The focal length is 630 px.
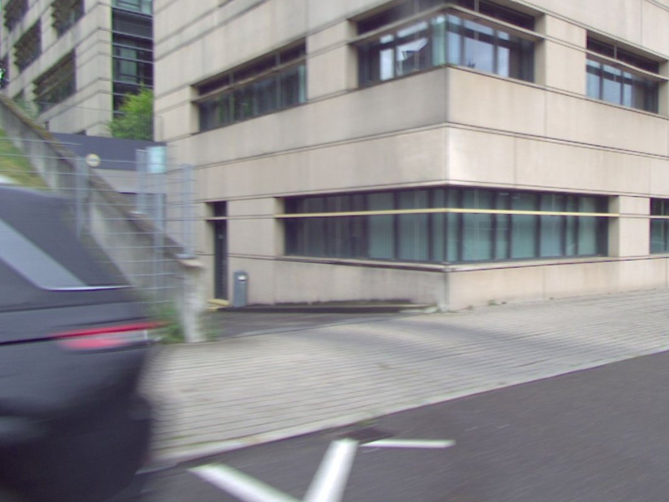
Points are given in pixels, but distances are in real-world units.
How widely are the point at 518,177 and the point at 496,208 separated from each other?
42.6 inches

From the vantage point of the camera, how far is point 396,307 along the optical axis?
13.9m

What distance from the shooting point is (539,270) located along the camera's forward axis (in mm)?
15083

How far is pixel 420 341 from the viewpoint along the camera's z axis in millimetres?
9123

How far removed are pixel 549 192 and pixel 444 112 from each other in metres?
4.88

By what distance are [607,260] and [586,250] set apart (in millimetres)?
727

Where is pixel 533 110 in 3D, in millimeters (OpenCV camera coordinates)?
(4781, -3227, 14758)

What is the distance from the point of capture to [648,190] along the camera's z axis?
18.2 meters

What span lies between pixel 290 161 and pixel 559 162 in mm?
7434

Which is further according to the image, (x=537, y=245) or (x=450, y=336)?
(x=537, y=245)

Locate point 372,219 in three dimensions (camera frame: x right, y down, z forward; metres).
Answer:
(1.00, -0.78, 16.28)

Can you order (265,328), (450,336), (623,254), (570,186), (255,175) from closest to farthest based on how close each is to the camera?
(450,336) < (265,328) < (570,186) < (623,254) < (255,175)

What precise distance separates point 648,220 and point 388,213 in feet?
27.3

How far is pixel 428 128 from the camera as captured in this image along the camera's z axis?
44.5ft

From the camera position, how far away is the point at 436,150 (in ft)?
44.0

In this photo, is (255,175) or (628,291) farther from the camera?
(255,175)

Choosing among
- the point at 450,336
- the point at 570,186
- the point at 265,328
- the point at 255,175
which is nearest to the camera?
the point at 450,336

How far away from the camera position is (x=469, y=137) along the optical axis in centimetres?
1346

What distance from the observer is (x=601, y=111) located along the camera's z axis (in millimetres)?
16515

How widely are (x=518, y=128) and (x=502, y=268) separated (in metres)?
3.21

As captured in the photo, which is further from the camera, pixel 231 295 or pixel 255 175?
pixel 231 295

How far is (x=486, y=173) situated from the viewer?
13.8 meters

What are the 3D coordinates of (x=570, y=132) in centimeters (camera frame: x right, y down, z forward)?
(607, -292, 1572)
